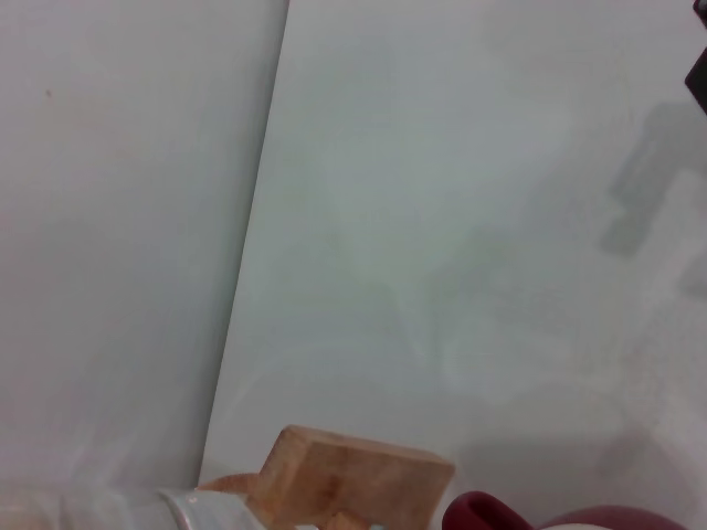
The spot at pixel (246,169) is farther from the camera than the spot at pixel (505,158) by 3.9 inches.
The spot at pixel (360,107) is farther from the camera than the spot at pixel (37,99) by 3.7 inches.
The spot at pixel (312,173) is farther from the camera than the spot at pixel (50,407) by 3.5 inches.
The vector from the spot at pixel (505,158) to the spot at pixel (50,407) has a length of 11.0 inches.
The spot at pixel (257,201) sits 18.3 inches from the camera.
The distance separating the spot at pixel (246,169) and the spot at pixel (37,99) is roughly 6.2 inches.
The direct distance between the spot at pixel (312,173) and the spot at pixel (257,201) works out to 1.8 inches.
